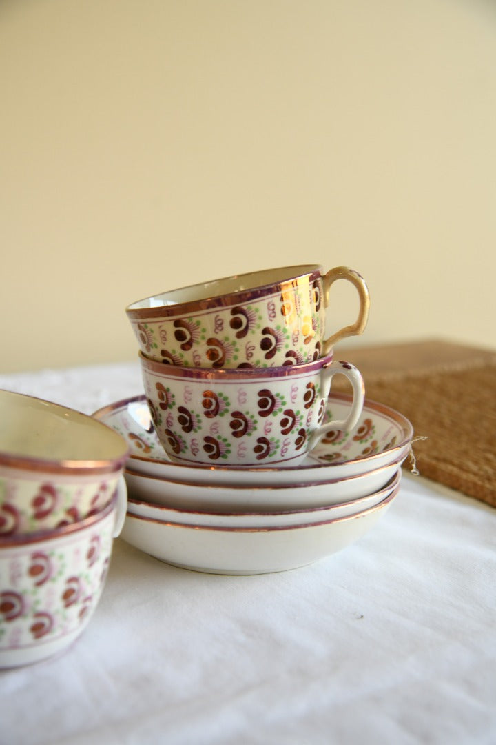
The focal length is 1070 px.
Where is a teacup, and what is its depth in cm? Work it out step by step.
Pixel: (246, 318)
Edges: (134, 334), (368, 303)
Size in the image = sqrt((368 - 134)^2 + (334 - 303)^2) = 236 px
Actual size: about 9.8 cm
Depth = focal length * actual size / size in the image = 1070 * 9.8 / 236 = 44.4 cm
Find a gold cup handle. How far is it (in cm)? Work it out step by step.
Pixel: (362, 310)
Edges: (328, 353), (348, 267)
Size in the image = sqrt((348 - 328)^2 + (353 - 267)^2) = 88 px
Actual size: about 3.8 cm
Depth = focal length * actual size / size in the image = 1070 * 3.8 / 88 = 46.2 cm
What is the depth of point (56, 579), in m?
0.353
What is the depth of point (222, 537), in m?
0.399
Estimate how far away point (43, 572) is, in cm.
35.0
